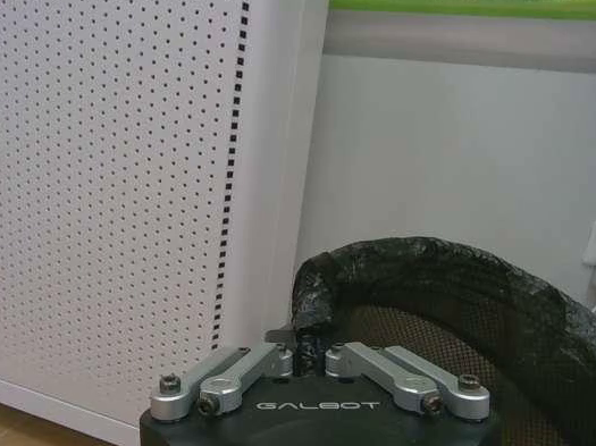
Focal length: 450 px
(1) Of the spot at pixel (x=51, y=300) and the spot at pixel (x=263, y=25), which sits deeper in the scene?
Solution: The spot at pixel (x=51, y=300)
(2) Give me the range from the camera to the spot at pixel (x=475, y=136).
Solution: 87.1 cm
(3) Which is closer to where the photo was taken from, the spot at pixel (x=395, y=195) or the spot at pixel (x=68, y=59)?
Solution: The spot at pixel (x=68, y=59)
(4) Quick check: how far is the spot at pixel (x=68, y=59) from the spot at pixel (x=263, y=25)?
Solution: 24.4 cm
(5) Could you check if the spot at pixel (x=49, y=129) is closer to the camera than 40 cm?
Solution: Nope
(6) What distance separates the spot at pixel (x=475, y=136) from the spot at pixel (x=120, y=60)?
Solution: 65.1 cm
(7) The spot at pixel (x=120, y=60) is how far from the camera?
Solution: 51.4 cm
